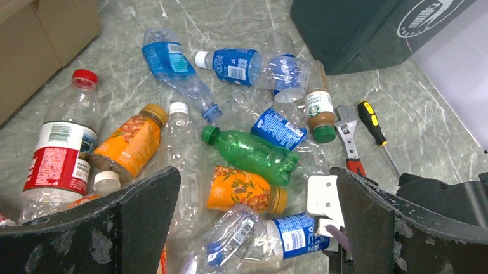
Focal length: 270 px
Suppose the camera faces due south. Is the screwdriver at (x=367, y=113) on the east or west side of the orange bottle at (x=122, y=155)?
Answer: west
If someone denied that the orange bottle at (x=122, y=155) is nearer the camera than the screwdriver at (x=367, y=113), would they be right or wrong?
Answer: wrong
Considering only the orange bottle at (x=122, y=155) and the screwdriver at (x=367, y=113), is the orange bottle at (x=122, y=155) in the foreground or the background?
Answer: the foreground
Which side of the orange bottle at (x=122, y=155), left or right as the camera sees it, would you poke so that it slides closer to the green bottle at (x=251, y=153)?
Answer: left
